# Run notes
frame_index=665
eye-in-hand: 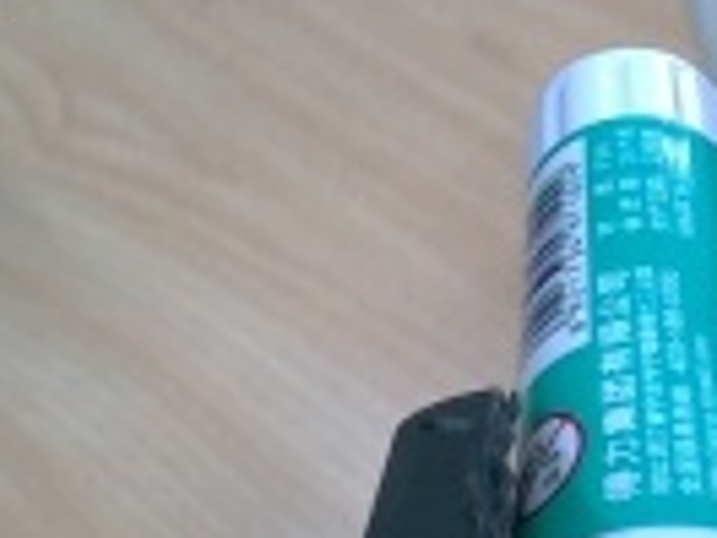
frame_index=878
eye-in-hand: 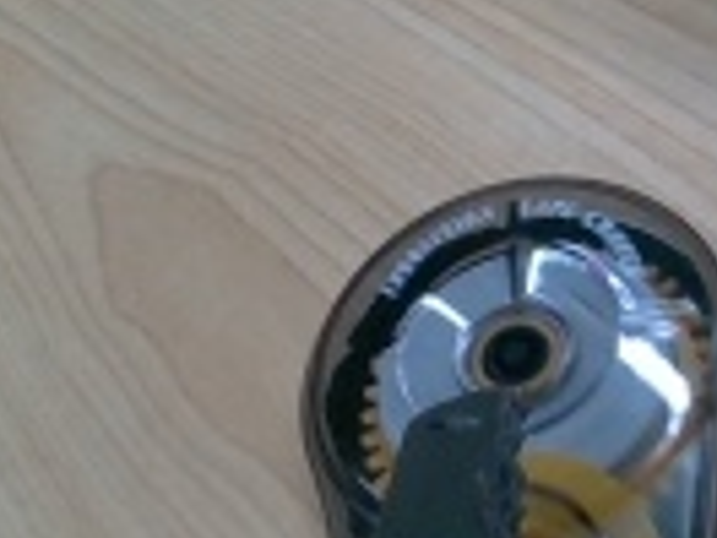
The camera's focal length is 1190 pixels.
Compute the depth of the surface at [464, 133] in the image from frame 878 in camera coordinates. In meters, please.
~0.176 m
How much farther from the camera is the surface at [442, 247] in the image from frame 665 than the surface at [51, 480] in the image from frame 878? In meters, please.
0.155 m
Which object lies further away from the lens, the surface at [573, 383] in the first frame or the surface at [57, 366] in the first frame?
The surface at [57, 366] in the first frame
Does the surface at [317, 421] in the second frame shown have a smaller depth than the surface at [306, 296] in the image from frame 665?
Yes
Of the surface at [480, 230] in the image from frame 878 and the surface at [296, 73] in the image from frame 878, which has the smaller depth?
The surface at [480, 230] in the image from frame 878
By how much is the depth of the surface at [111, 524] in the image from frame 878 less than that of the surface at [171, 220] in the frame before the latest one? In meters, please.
0.193 m
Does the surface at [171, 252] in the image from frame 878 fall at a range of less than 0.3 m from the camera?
Yes
